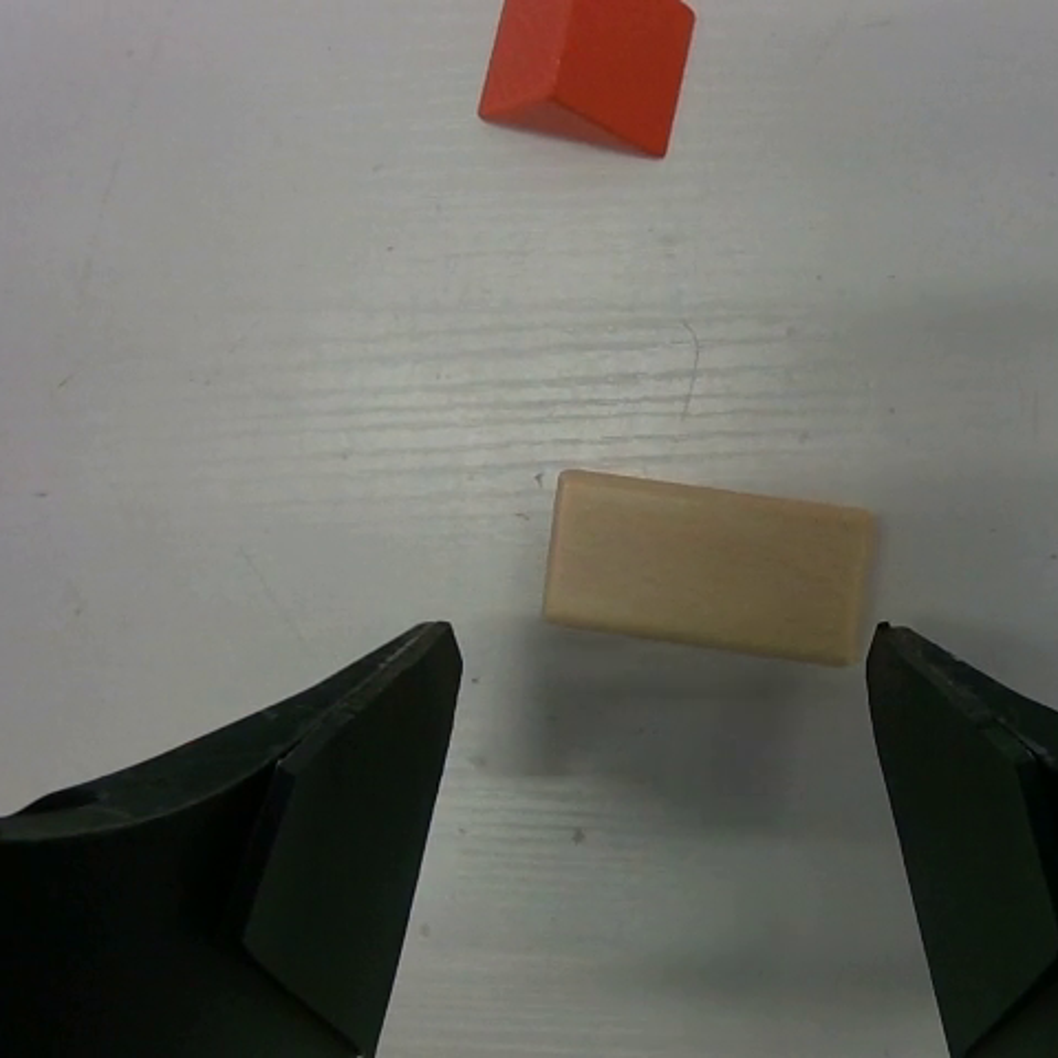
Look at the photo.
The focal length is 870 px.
**Question:** Tell me if the pale tan oblong block seen at (657, 560) would slide into a 0.07 m opening without touching the sides. Return JSON.
**Answer:** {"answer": true}

**Question:** How much length does the pale tan oblong block seen at (657, 560) have (m)? Return JSON.
**Answer:** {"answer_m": 0.06}

**Question:** how far between the red block seen at (589, 71) and the pale tan oblong block seen at (657, 560)
(in m) Return JSON.
**Answer:** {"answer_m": 0.09}

**Question:** How far into the scene is the red block seen at (589, 71), counting from the camera (m)? Return JSON.
**Answer:** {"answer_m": 0.16}

**Question:** What's the depth of the pale tan oblong block seen at (657, 560) in this frame (m)? Return JSON.
**Answer:** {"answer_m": 0.16}

